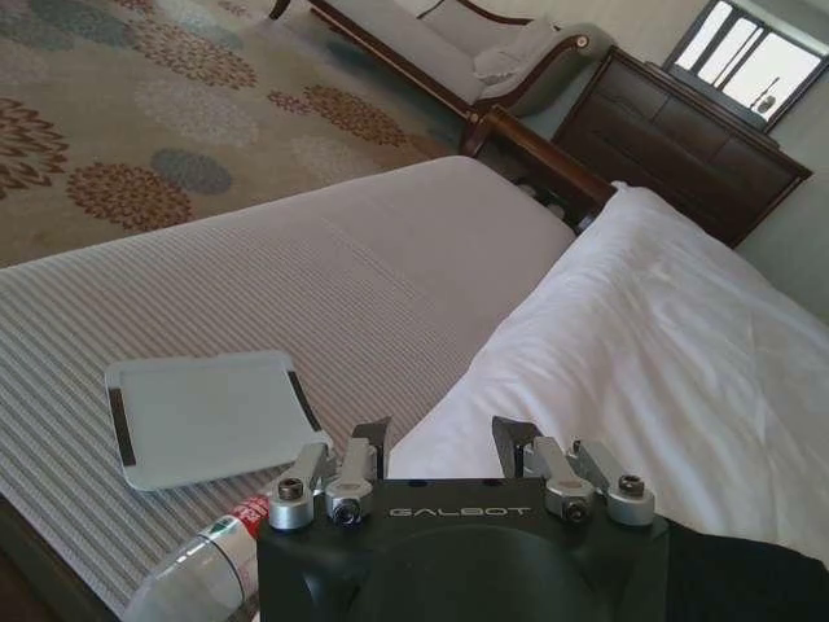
Range to the grey tray at pixel [207, 417]?

497 mm.

Determine whether the grey tray at pixel [207, 417] is wider than 300 mm. (Y/N)

N.

